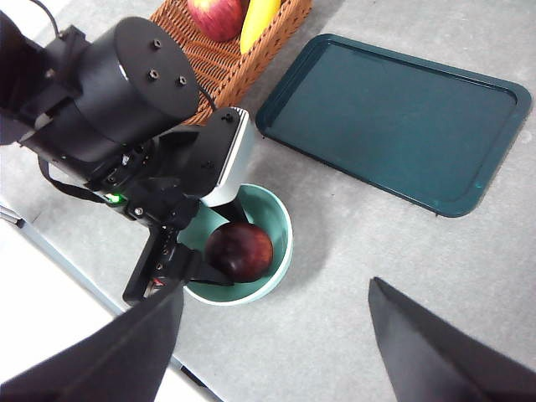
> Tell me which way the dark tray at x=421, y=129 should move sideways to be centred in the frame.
left
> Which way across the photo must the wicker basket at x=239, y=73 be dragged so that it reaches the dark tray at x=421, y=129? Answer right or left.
right
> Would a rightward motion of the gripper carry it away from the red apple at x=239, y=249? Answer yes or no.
yes
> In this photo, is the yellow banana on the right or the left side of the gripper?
left
